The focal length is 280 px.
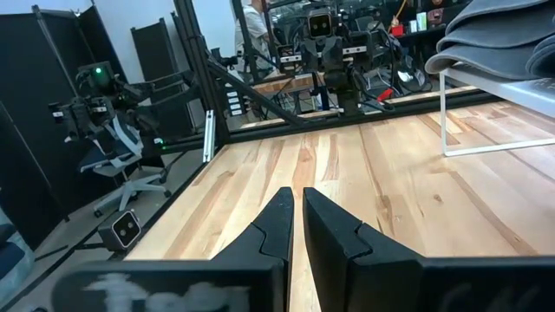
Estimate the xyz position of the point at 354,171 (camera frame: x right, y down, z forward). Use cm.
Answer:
(14.0, 2.7, 50.4)

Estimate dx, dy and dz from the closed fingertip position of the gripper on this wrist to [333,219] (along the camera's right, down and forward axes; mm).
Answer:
(5, -1, -31)

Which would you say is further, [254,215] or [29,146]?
[29,146]

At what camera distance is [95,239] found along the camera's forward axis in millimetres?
2217

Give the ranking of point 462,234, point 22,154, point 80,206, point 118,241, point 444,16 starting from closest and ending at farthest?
point 462,234, point 118,241, point 22,154, point 80,206, point 444,16

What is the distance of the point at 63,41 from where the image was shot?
9.342 ft

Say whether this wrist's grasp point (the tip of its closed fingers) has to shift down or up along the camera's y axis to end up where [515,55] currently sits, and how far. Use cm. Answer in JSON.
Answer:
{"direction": "up", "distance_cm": 11.6}

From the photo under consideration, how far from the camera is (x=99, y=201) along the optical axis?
2810 mm

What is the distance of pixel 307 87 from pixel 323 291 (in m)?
1.783

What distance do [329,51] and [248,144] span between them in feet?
1.105

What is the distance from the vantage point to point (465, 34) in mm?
304

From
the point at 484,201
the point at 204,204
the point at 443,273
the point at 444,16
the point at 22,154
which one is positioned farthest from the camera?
the point at 444,16

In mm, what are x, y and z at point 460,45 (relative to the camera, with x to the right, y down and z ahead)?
(205, -123, 311)

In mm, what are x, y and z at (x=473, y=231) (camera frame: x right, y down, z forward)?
(223, 86, 315)

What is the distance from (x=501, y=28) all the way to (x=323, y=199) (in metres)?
0.321

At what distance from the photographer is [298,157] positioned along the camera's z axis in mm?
618

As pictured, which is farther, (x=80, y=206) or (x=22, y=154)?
(x=80, y=206)

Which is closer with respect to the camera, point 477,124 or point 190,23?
point 477,124

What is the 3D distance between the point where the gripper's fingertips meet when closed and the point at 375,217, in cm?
30.0

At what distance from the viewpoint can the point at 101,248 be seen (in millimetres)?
2096

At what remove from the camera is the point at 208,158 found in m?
0.725

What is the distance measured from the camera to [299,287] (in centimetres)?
30.2

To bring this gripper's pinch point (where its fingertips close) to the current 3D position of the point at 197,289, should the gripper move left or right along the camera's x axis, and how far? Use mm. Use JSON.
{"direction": "left", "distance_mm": 20}

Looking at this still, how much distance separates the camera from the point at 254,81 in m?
2.007

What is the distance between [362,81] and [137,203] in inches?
101.35

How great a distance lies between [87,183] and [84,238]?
2.700ft

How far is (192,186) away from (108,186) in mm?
2694
